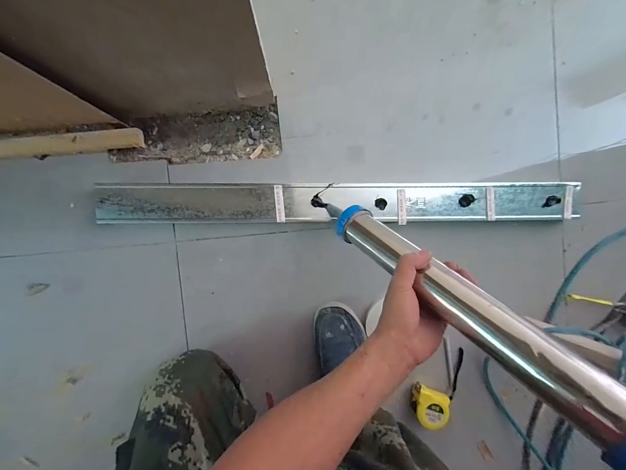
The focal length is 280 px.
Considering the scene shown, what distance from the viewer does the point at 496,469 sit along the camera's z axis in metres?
0.63

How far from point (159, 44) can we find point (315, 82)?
0.887 ft

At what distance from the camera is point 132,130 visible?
20.48 inches

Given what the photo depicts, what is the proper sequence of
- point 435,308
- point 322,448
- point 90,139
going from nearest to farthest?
point 322,448 → point 435,308 → point 90,139

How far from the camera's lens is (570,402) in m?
0.22

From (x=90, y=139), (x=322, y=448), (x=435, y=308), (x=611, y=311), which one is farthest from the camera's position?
(x=611, y=311)

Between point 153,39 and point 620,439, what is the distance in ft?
2.28

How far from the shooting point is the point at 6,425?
1.888ft

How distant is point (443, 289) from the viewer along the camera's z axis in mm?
316

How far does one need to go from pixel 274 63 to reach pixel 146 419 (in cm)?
63.8

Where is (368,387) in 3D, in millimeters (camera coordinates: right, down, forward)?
(59, 162, 292)

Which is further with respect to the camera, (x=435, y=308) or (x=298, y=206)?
(x=298, y=206)

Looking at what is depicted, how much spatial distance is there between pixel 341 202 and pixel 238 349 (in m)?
0.36

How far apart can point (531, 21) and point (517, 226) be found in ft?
1.34

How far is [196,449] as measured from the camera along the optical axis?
0.38 meters

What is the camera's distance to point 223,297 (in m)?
0.56

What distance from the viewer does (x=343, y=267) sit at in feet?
1.77

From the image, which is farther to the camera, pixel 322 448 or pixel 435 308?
pixel 435 308

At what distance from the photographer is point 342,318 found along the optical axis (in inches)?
21.03

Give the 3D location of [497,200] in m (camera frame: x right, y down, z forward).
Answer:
(0.360, -0.067, 0.536)

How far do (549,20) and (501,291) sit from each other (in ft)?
1.83

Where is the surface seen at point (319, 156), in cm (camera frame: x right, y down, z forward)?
(1.3, -15.9, 55.6)

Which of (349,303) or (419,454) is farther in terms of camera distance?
(349,303)
